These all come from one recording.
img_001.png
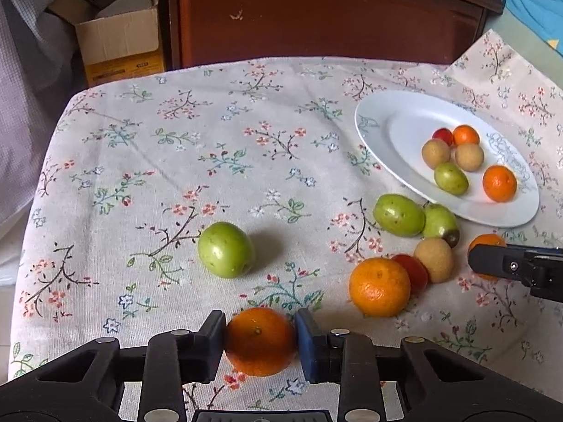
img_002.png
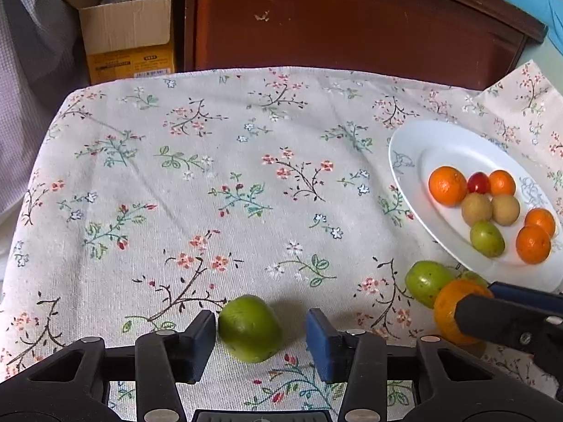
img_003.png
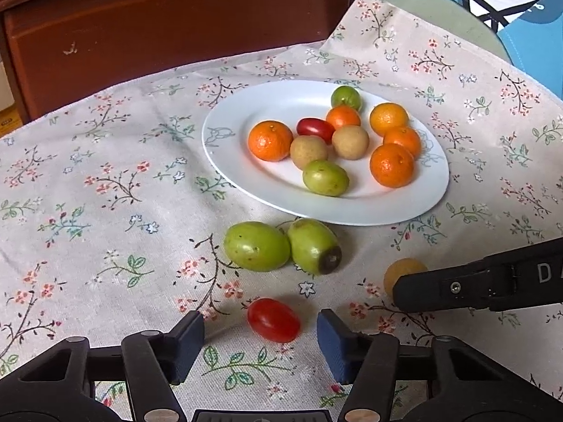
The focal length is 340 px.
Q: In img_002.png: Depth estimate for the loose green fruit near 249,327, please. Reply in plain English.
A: The camera is separated from the loose green fruit near 249,327 by 14.2cm.
